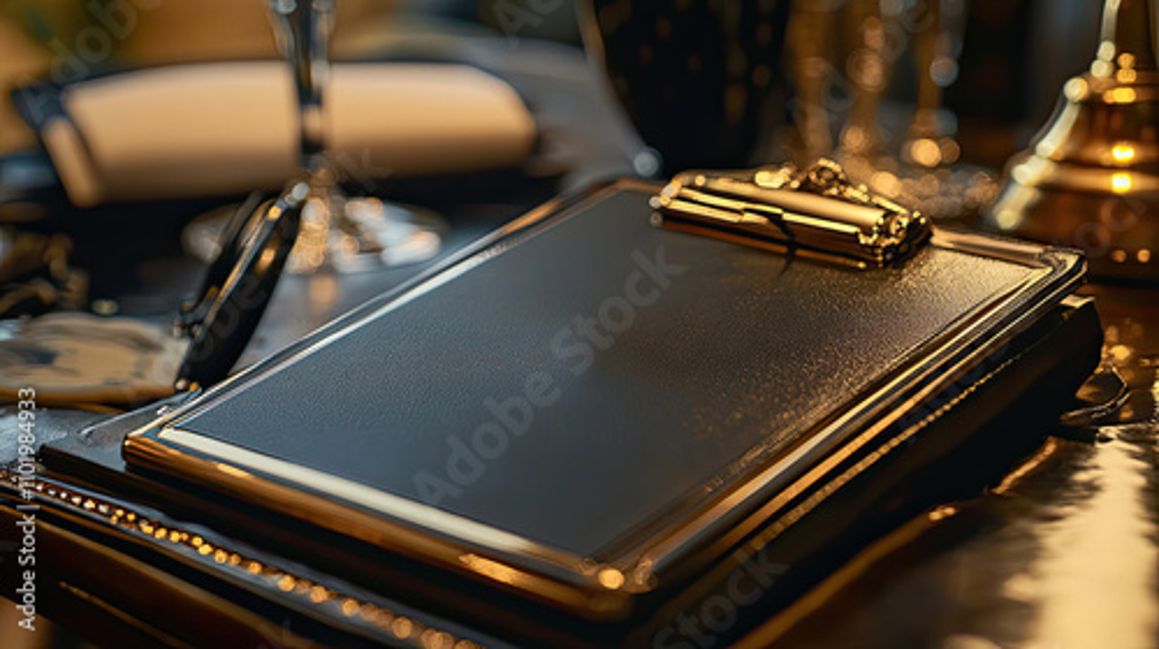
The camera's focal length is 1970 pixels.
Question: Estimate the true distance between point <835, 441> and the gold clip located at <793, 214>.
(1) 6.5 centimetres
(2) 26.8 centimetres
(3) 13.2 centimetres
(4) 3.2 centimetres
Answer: 3

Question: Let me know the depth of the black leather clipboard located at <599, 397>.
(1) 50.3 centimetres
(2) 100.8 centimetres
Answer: 1

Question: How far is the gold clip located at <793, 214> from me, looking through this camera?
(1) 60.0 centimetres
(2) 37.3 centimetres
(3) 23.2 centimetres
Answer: 1

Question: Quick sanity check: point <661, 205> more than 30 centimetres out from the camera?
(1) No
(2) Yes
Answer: 2

